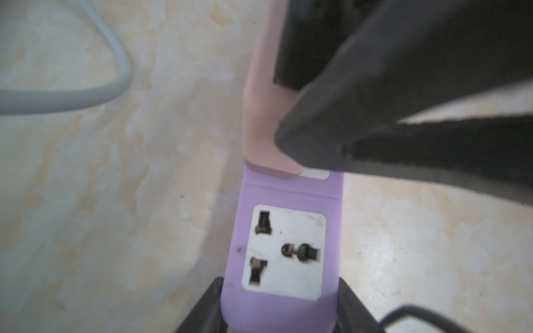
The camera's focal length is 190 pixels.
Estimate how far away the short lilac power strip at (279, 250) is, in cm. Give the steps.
Physical size ≈ 4.4 cm
Opposite edges: (230, 249), (339, 253)
Size in the image = √((339 - 230)² + (253 - 249)²) = 109 px
Depth = focal length × physical size / size in the image = 190 × 4.4 / 109 = 7.7 cm
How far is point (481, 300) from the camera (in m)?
0.10
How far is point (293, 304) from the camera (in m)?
0.07
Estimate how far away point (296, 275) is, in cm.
7.2
